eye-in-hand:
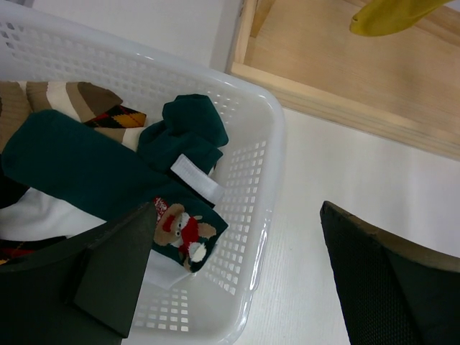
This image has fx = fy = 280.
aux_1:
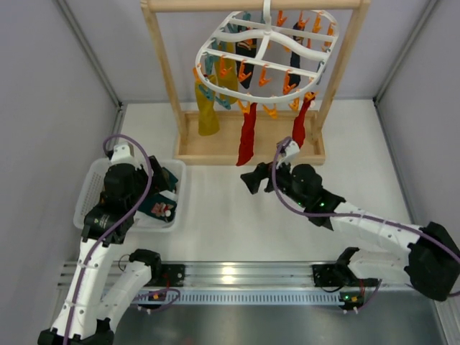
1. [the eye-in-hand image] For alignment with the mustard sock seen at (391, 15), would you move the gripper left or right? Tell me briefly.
From what I can see, right.
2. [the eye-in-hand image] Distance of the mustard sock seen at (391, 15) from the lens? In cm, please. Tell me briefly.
Close to 26.8 centimetres.
